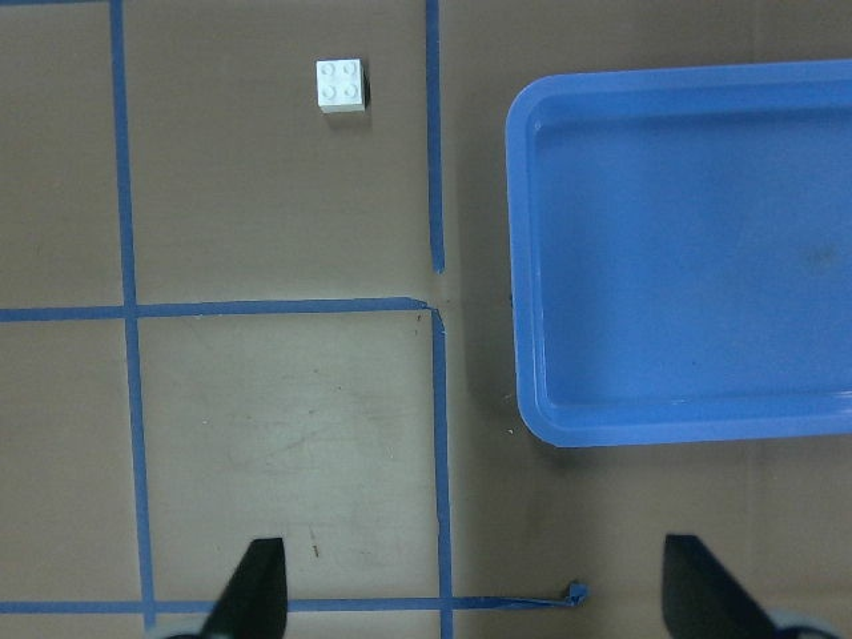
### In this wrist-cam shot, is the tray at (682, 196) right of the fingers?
yes

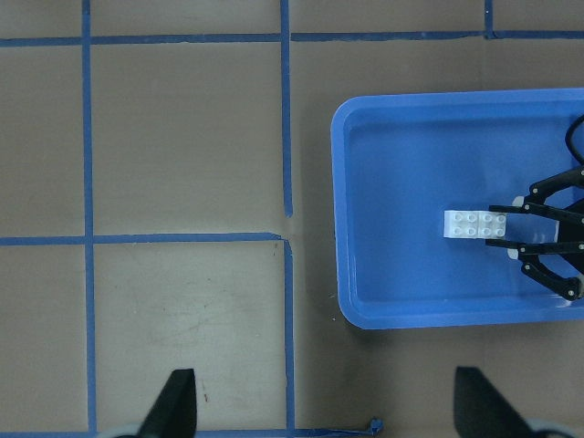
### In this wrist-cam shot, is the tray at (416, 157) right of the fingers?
yes

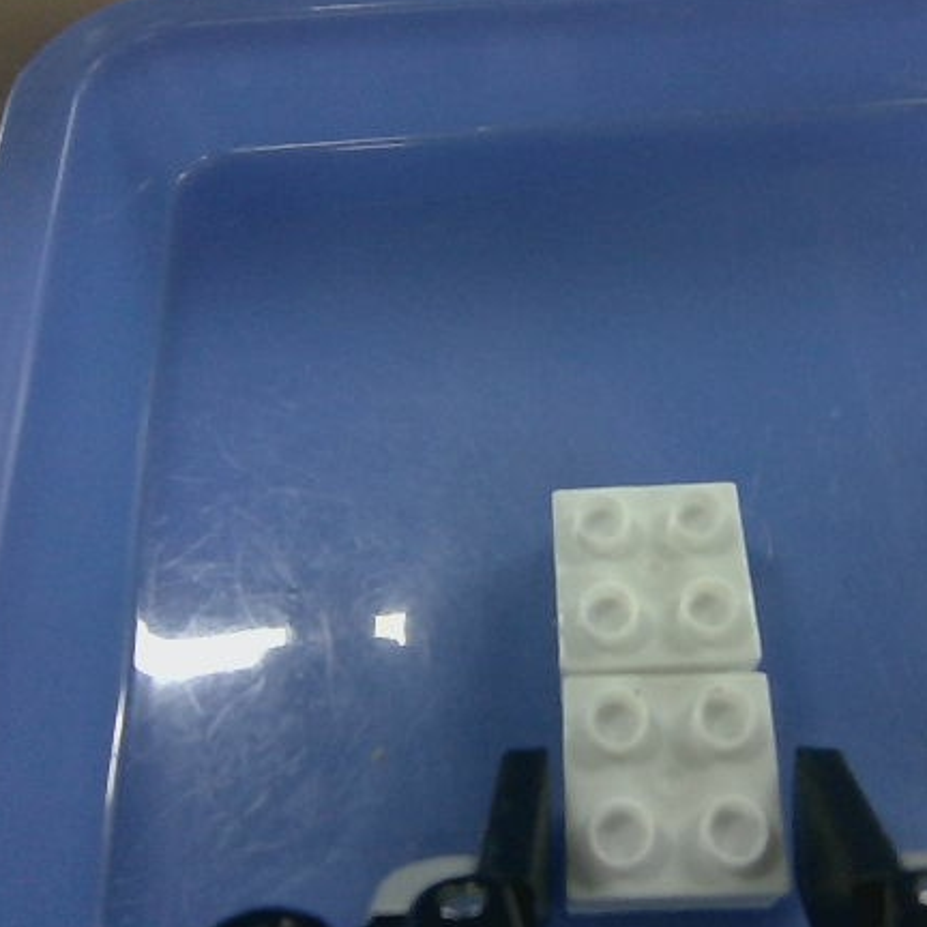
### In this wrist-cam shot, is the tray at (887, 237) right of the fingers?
yes

